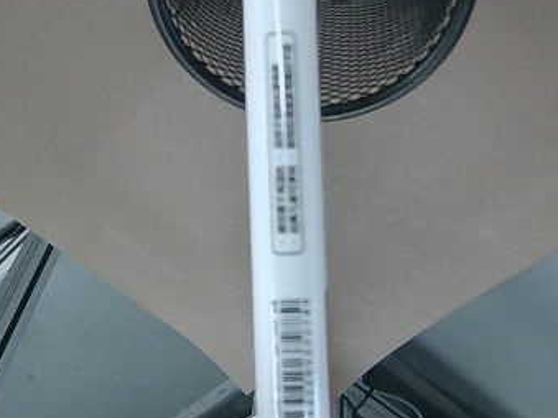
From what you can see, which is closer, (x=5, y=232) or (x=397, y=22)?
(x=397, y=22)

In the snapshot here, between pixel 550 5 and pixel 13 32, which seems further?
pixel 13 32

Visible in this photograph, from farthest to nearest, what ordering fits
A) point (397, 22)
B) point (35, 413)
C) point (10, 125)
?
point (35, 413)
point (10, 125)
point (397, 22)

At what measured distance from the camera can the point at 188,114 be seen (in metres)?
0.36

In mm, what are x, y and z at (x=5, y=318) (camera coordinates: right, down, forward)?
(-399, 160, 1117)

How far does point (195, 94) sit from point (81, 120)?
60 millimetres

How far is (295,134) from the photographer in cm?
13.7

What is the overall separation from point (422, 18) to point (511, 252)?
19.2cm

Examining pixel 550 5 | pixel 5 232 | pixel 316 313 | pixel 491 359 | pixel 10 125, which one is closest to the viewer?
pixel 316 313

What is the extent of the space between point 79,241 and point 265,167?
0.30 meters

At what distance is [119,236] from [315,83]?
29.3cm

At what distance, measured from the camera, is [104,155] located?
38.1 cm

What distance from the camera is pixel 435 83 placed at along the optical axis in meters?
0.34

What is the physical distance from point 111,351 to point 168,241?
147.8cm

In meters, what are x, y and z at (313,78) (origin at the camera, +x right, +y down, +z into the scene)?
(0.006, -0.024, 0.139)

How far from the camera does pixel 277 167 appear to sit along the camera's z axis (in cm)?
13.8

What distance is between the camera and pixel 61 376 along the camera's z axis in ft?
6.19

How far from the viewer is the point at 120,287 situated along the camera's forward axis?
1.438 ft

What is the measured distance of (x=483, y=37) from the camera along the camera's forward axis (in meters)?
0.33

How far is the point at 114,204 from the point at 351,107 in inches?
7.96

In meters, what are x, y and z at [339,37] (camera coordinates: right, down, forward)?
(0.022, -0.062, 0.272)

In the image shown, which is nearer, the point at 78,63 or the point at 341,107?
the point at 341,107

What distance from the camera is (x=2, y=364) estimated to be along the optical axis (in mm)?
1073
